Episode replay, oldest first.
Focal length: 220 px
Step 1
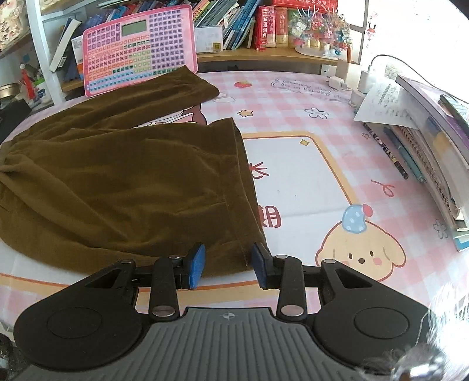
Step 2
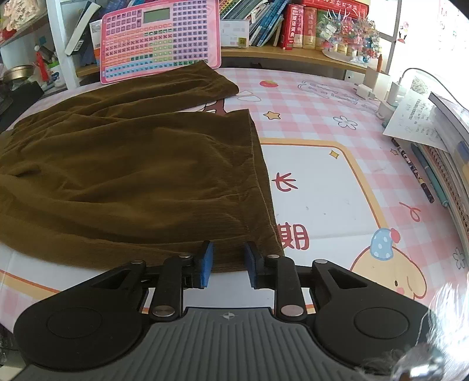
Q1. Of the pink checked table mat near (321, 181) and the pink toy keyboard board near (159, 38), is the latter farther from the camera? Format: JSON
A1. {"result": true}

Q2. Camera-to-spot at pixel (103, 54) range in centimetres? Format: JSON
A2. {"result_cm": 41.6}

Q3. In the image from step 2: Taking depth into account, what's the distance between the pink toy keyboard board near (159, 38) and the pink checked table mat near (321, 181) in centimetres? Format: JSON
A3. {"result_cm": 49.8}

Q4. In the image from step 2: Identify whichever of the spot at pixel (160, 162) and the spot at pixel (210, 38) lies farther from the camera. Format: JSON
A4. {"result": "spot at pixel (210, 38)"}

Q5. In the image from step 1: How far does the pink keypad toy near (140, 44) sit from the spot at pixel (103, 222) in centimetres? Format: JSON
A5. {"result_cm": 50.5}

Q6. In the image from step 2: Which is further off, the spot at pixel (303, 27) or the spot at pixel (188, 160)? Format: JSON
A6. {"result": "spot at pixel (303, 27)"}

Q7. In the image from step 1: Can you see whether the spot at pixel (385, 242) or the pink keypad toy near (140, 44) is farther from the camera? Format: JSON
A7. {"result": "pink keypad toy near (140, 44)"}

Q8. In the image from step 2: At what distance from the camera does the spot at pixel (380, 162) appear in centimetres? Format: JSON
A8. {"result_cm": 24.7}

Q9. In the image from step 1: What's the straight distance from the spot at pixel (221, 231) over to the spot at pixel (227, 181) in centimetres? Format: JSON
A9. {"result_cm": 5.1}

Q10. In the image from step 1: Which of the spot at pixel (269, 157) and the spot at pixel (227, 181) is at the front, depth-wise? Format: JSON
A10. {"result": "spot at pixel (227, 181)"}

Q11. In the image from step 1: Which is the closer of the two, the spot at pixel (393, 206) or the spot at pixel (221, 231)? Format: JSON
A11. {"result": "spot at pixel (221, 231)"}

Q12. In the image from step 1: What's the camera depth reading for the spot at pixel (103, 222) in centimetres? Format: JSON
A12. {"result_cm": 16.9}

